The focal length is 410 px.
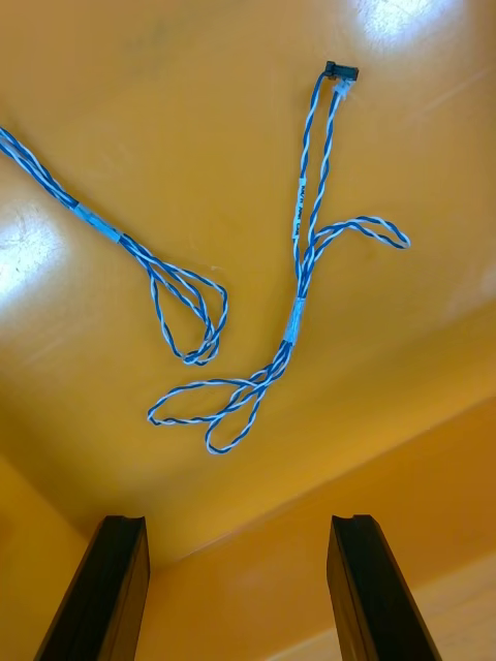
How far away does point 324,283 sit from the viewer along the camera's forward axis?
172 millimetres

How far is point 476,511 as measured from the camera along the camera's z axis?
158mm

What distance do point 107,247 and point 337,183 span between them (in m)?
0.094

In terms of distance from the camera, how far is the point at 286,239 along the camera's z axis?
16.5 cm

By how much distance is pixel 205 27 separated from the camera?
140 mm

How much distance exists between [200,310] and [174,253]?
2.6 centimetres

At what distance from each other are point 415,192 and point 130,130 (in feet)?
0.370

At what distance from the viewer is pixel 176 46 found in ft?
0.465

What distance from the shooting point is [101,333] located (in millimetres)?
176

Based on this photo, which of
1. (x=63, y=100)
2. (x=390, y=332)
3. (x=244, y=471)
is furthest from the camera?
(x=244, y=471)

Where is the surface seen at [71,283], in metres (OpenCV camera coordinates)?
(-0.069, -0.019, 0.168)

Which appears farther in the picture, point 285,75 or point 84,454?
point 84,454

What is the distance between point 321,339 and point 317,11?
4.81 inches

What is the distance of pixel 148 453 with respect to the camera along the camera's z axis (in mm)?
197

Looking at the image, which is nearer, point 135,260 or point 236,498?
point 135,260

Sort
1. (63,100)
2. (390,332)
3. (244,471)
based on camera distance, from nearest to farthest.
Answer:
(63,100) < (390,332) < (244,471)

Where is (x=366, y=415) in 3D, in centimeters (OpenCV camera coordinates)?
(6.1, 4.1, 19.5)

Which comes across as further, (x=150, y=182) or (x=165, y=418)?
(x=165, y=418)

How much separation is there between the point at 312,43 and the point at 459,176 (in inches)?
2.97

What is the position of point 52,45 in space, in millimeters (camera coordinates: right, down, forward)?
(-65, -99, 140)

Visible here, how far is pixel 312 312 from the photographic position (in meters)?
0.176

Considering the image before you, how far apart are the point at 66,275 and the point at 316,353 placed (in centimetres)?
11.2

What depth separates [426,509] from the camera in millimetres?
170
